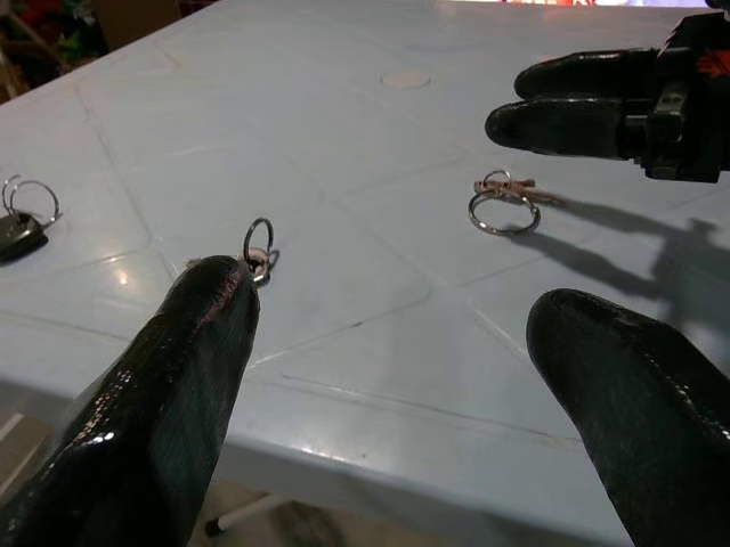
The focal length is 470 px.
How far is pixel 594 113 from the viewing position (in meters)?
0.195

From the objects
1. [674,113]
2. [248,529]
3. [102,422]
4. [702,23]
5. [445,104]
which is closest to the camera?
[102,422]

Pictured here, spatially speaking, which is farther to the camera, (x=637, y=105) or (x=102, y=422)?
(x=637, y=105)

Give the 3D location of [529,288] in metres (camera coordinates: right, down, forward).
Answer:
(0.081, 0.011, 0.232)

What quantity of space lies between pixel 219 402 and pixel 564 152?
19.5 centimetres

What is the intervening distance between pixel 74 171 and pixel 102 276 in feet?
0.458

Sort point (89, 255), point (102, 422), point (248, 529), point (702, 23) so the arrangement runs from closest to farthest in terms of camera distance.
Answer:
point (102, 422)
point (702, 23)
point (89, 255)
point (248, 529)

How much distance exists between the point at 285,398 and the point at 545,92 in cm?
20.3

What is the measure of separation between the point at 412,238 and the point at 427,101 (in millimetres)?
200

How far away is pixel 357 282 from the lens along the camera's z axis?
24.1 cm

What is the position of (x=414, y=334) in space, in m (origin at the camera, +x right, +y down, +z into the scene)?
(0.022, 0.031, 0.214)

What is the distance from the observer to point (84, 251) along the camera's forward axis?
10.69 inches

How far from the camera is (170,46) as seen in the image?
59.0 centimetres

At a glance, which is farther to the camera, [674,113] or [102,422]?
[674,113]

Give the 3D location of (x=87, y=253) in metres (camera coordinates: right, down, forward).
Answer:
(-0.165, -0.008, 0.271)

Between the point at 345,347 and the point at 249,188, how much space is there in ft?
0.511

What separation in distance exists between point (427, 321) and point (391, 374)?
0.112 ft

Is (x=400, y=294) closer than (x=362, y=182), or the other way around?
(x=400, y=294)

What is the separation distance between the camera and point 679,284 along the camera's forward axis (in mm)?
229

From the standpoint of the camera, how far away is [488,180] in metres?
0.303

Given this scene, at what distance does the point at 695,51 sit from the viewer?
174 mm

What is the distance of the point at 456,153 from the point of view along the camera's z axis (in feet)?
1.112

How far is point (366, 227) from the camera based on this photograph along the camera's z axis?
0.277 meters
